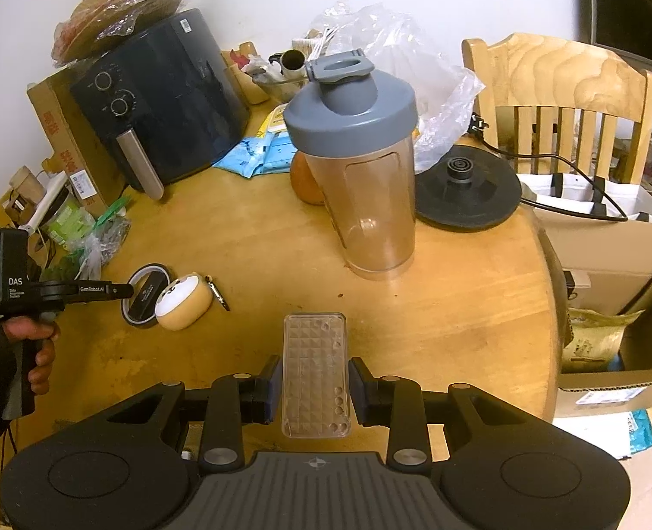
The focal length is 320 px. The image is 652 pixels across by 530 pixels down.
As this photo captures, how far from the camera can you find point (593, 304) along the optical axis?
0.359 meters

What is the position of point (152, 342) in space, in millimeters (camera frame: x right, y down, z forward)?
(-204, 88, 334)

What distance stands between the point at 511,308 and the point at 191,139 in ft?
1.707

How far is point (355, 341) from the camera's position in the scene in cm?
28.0

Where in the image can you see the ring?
[141, 298]

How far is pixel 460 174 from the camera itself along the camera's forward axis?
32.6cm

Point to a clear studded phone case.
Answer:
[315,371]

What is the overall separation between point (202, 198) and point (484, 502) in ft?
1.710

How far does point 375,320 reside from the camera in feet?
0.939

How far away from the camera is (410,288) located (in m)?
0.297

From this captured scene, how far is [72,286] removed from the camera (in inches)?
9.42

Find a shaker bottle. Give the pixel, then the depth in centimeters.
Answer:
(359, 168), 20.1 centimeters

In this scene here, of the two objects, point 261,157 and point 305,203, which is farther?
point 261,157

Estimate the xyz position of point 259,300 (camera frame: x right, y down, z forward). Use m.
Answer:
(-0.069, 0.036, 0.333)

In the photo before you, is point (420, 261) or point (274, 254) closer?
point (420, 261)

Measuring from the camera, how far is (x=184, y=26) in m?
0.375

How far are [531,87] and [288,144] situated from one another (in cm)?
38.8

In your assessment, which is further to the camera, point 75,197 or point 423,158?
point 75,197

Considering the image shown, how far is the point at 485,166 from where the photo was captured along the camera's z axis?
13.74 inches

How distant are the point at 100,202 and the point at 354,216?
1.787ft
